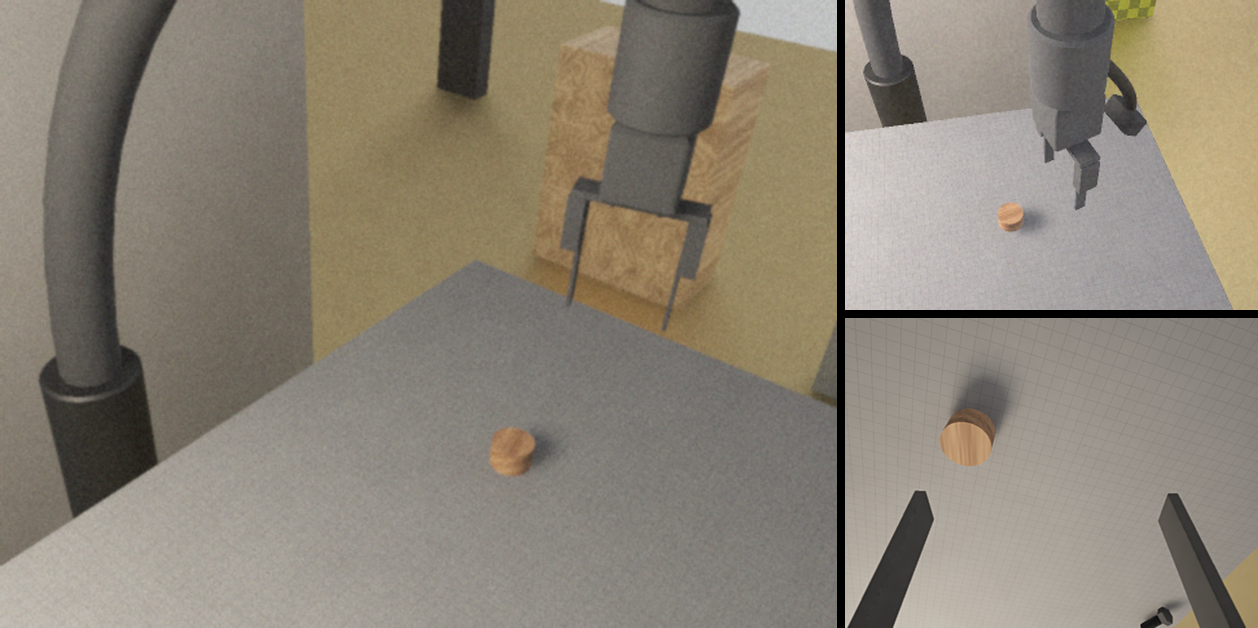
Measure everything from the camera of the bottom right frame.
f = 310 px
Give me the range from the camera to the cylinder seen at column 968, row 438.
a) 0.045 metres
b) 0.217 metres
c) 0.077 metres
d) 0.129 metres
b
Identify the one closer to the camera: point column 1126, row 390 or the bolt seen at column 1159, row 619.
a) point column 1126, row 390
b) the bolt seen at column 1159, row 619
a
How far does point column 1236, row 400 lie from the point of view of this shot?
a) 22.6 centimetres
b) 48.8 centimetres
a
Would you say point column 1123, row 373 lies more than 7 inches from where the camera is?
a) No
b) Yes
b
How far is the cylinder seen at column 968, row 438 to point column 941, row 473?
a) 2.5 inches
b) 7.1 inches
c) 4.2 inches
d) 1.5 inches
a
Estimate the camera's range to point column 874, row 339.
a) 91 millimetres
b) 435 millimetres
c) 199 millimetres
c
